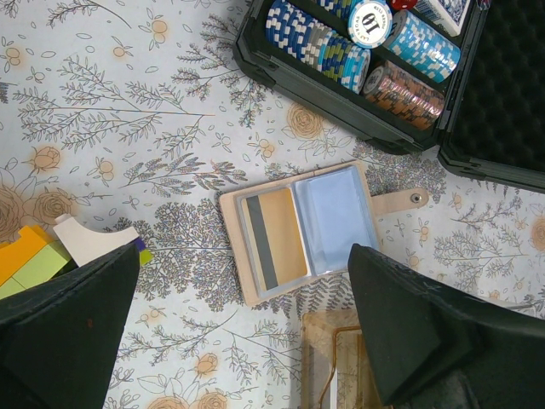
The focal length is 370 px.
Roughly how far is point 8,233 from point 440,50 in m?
0.397

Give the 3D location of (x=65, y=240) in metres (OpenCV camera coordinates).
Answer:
(-0.149, 0.026, 0.253)

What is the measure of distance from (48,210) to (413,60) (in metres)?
0.341

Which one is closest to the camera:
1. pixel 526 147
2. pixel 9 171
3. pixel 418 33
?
pixel 9 171

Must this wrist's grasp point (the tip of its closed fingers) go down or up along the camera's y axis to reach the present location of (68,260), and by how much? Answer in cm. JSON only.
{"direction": "down", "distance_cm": 2.0}

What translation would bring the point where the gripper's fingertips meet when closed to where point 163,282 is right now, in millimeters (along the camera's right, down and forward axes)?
(-83, 47, 162)

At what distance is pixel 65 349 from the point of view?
0.086 meters

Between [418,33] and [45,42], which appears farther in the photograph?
[418,33]

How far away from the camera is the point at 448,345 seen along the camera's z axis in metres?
0.078

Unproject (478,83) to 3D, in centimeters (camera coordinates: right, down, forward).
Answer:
(20.7, -12.2, 38.1)

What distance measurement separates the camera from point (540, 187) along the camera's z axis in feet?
1.152

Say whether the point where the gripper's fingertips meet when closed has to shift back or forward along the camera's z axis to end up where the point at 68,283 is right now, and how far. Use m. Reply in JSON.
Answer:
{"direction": "back", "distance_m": 0.054}

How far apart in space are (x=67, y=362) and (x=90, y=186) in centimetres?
23.1

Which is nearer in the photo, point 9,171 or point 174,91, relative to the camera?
point 9,171

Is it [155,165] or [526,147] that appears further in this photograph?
[526,147]

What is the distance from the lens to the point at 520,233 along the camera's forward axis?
18.91 inches

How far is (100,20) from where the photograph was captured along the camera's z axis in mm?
294

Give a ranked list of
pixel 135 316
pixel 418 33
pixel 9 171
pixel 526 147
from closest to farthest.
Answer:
pixel 9 171 → pixel 135 316 → pixel 418 33 → pixel 526 147

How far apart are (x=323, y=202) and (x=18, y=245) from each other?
25.6 cm

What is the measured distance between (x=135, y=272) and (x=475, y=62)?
39.4 cm

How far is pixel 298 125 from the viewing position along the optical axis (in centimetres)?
36.2

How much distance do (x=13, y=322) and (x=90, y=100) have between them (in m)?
0.266

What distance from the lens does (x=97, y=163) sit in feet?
0.957

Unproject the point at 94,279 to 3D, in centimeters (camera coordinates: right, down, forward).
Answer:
(-5.2, 2.2, 10.3)

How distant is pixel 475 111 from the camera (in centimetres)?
37.7

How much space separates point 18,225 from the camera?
10.59 inches

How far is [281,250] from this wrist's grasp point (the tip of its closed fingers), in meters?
0.194
